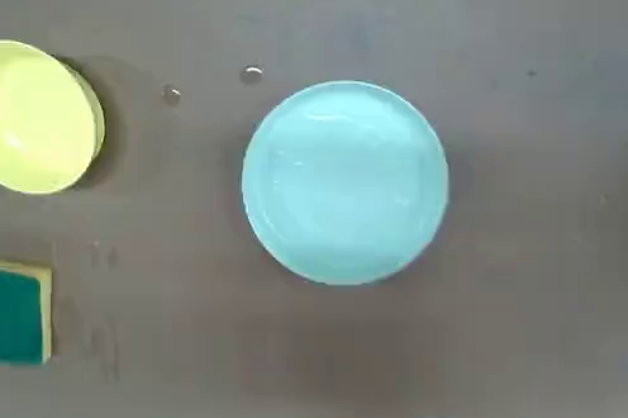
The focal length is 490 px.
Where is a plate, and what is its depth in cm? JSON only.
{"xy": [346, 181], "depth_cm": 45.3}
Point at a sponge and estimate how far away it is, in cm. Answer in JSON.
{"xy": [12, 312], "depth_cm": 49.4}
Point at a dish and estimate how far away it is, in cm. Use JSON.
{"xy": [22, 117], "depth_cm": 42.9}
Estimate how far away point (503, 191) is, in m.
0.458
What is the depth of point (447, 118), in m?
0.433
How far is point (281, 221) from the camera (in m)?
0.465
